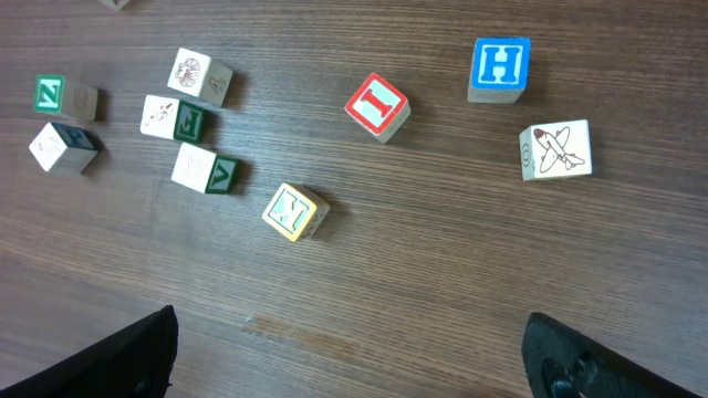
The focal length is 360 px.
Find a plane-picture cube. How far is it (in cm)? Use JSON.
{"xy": [555, 149], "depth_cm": 20.0}
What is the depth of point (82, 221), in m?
0.319
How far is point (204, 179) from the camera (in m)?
0.254
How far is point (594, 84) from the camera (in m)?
0.223
